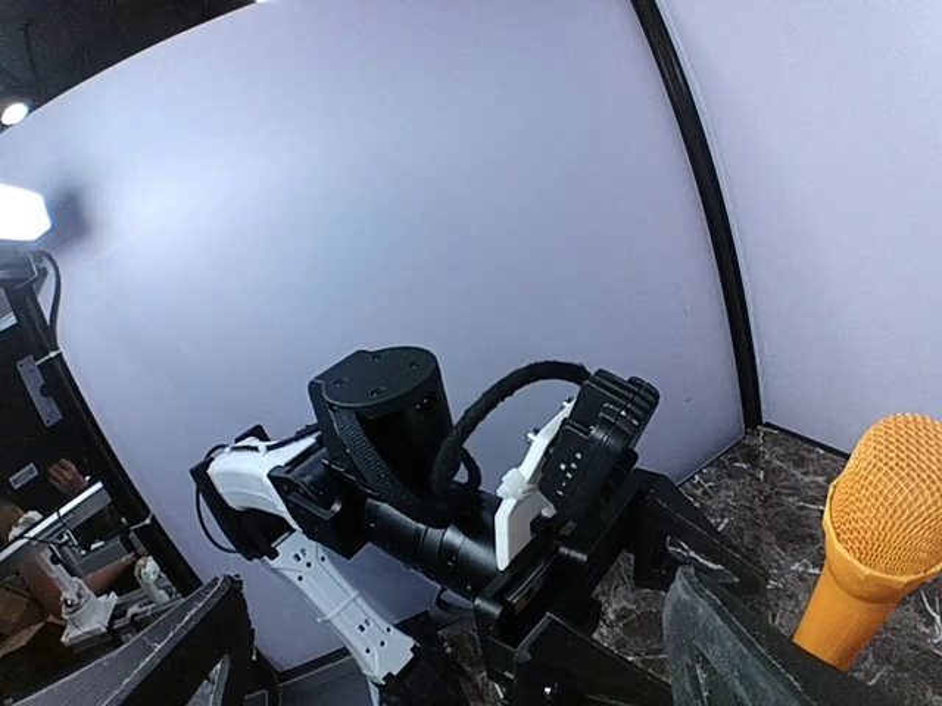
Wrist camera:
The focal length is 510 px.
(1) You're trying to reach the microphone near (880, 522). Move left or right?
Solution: right
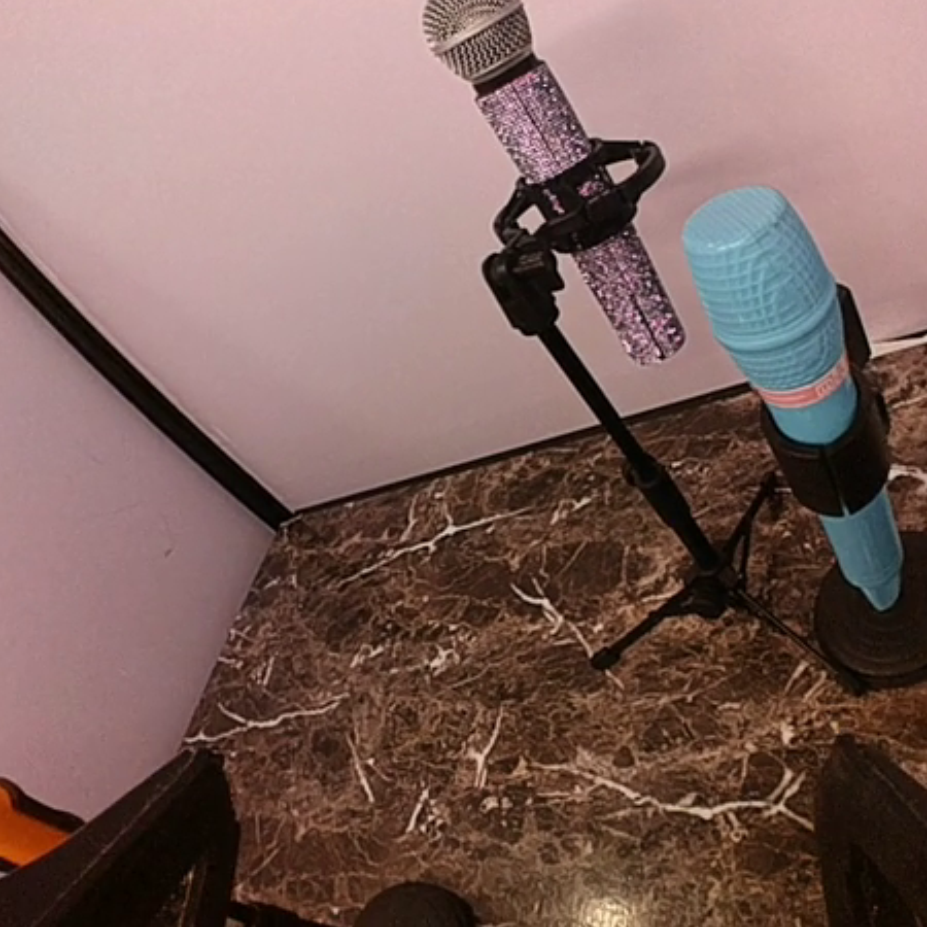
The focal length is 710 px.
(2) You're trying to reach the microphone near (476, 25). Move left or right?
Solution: left
